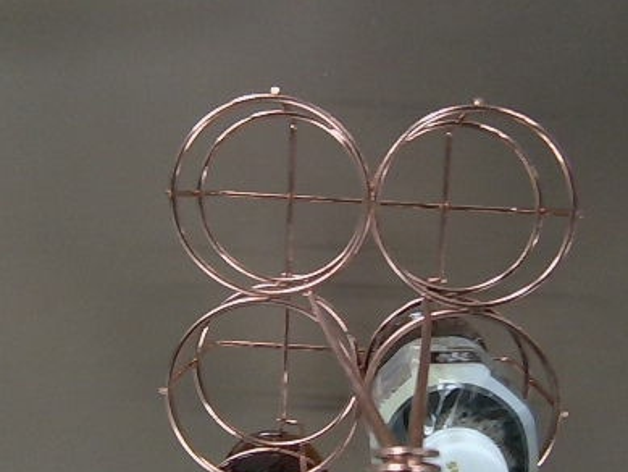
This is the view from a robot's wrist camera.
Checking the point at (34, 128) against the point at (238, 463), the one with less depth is the point at (238, 463).
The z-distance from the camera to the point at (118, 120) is 50.9 centimetres.
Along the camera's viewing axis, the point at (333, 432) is 49.5 centimetres out.
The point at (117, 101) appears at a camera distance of 50.9 centimetres.
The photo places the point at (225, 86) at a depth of 50.6 centimetres.
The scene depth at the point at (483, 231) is 49.4 centimetres.
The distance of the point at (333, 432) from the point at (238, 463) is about 9.0 centimetres.
